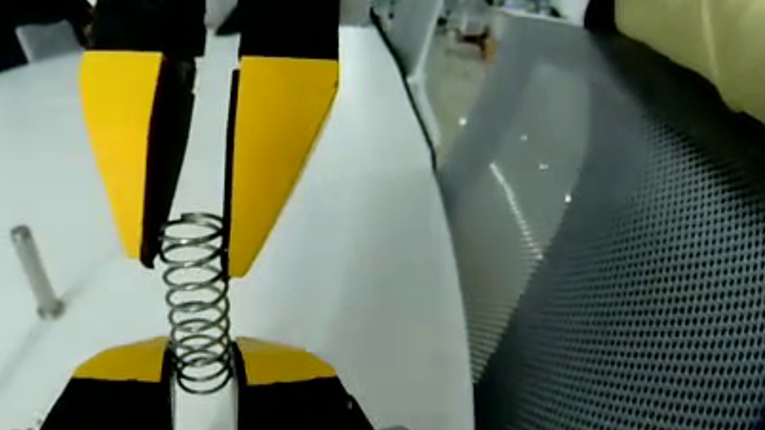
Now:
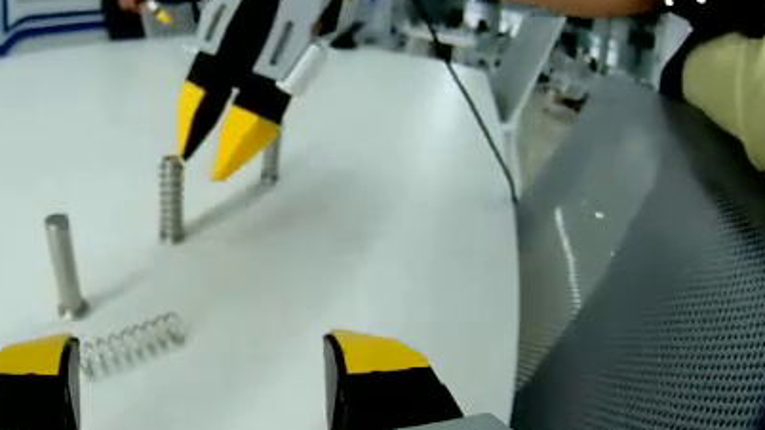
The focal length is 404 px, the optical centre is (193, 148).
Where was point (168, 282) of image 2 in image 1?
[53, 365]
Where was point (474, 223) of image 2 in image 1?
[396, 206]
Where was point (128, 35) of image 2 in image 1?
[12, 63]
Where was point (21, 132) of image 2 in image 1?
out of view
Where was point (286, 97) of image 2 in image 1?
moved
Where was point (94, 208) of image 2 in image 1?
out of view
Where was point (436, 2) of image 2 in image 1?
out of view
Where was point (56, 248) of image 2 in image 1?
out of view
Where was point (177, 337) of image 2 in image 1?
out of view
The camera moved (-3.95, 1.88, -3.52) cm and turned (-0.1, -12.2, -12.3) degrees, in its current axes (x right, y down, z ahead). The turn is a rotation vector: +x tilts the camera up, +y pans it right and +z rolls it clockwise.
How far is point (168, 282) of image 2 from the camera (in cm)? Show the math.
In image 1: (53, 365)
Lens distortion: too large to triangulate
Depth by eye ~ 22.3 cm
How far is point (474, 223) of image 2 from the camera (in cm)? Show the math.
In image 1: (396, 206)
Lens distortion: too large to triangulate
Depth by eye ~ 27.5 cm
